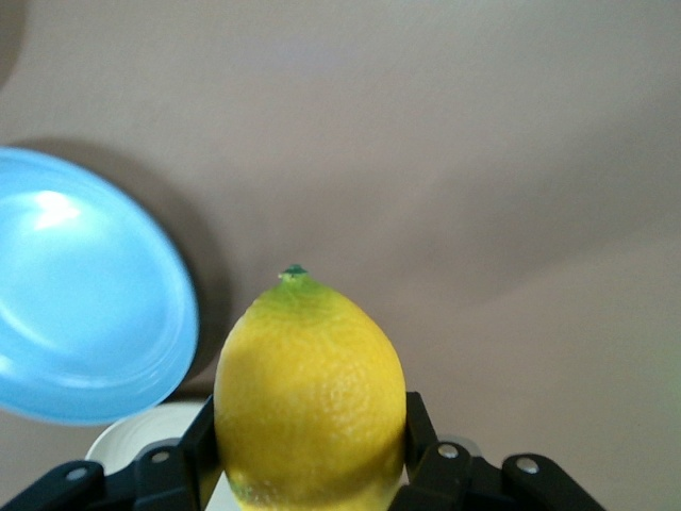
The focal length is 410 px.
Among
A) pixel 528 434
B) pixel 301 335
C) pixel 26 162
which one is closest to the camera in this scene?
pixel 301 335

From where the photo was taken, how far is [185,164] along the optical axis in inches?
9.83

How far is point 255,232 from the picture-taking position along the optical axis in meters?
0.265

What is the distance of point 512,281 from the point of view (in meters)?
0.268

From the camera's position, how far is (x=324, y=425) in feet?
0.370

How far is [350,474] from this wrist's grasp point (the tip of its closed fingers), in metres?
0.052

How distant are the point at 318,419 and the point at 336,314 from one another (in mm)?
33

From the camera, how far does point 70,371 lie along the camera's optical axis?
29.8cm

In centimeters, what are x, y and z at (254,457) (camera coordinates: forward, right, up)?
(11.4, -2.5, -5.6)

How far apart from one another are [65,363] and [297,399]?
0.266 meters

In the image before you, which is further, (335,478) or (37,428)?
(37,428)

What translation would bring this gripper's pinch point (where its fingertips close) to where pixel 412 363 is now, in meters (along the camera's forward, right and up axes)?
(0.128, 0.060, -0.016)

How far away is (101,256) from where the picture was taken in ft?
0.864

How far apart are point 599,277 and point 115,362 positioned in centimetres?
33.7

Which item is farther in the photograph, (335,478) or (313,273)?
(313,273)

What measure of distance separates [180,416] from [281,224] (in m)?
0.169

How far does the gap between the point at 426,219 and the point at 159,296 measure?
0.180 m

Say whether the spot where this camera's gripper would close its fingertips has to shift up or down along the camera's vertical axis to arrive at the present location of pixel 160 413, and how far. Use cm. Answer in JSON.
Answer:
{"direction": "down", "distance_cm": 5.7}

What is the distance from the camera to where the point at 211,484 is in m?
0.129

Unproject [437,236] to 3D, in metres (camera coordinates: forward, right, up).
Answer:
(0.262, 0.060, 0.013)

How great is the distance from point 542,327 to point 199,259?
0.234 meters

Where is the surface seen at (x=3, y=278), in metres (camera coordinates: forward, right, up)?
(0.278, -0.231, -0.014)

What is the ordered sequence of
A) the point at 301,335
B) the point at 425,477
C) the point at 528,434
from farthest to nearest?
the point at 528,434 > the point at 301,335 > the point at 425,477

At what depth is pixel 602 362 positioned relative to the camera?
0.287m

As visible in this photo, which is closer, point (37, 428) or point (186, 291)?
point (186, 291)

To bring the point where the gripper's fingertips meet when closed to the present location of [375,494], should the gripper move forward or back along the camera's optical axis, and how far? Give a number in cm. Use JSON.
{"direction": "back", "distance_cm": 4.5}

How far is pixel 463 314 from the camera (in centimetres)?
27.8
